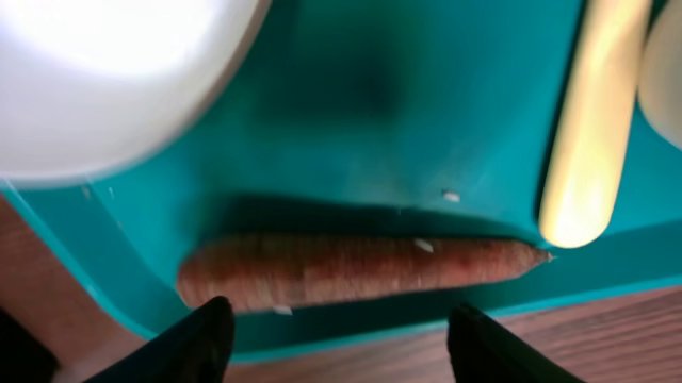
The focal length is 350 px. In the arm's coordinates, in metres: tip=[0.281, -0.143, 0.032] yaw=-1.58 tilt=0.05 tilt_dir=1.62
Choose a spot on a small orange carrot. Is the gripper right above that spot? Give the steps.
Small orange carrot: at (357, 270)
Spot straight below the gripper: (345, 245)
Offset right in the image ≈ 0.005 m
Offset up in the image ≈ -0.008 m
Image right, in the arm's axes = (cos(yaw), sin(yaw)) = (cos(-1.58), sin(-1.58)) = (-0.009, -1.000)
Image up, in the arm's axes = (-sin(yaw), cos(yaw)) = (1.000, -0.009)
Move = offset right · image right + offset up · image up = 0.005 · (-0.009, -1.000) + (-0.008) · (1.000, -0.009) = (-0.008, -0.005) m
Goal = tip + move = (0.281, -0.143) + (-0.008, -0.005) = (0.273, -0.148) m
Distance to move = √((-0.008)² + (-0.005)²) = 0.009 m
Lined up (within 0.02 m)? 0.009 < 0.02, so yes
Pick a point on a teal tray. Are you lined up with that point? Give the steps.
Teal tray: at (405, 128)
Spot straight below the gripper: (345, 245)
Offset right in the image ≈ 0.019 m
Offset up in the image ≈ 0.042 m
Image right, in the arm's axes = (cos(yaw), sin(yaw)) = (cos(-1.58), sin(-1.58)) = (-0.009, -1.000)
Image up, in the arm's axes = (-sin(yaw), cos(yaw)) = (1.000, -0.009)
Move = offset right · image right + offset up · image up = 0.019 · (-0.009, -1.000) + 0.042 · (1.000, -0.009) = (0.042, -0.019) m
Goal = tip + move = (0.281, -0.143) + (0.042, -0.019) = (0.323, -0.162) m
Distance to move = √(0.042² + (-0.019)²) = 0.046 m
Lined up (within 0.02 m)? 0.046 ≥ 0.02, so no
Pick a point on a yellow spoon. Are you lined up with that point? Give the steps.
Yellow spoon: at (591, 128)
Spot straight below the gripper: (345, 245)
Offset right in the image ≈ 0.072 m
Offset up in the image ≈ 0.046 m
Image right, in the arm's axes = (cos(yaw), sin(yaw)) = (cos(-1.58), sin(-1.58)) = (-0.009, -1.000)
Image up, in the arm's axes = (-sin(yaw), cos(yaw)) = (1.000, -0.009)
Move = offset right · image right + offset up · image up = 0.072 · (-0.009, -1.000) + 0.046 · (1.000, -0.009) = (0.045, -0.072) m
Goal = tip + move = (0.281, -0.143) + (0.045, -0.072) = (0.326, -0.215) m
Distance to move = √(0.045² + (-0.072)²) = 0.085 m
Lined up (within 0.02 m)? 0.085 ≥ 0.02, so no
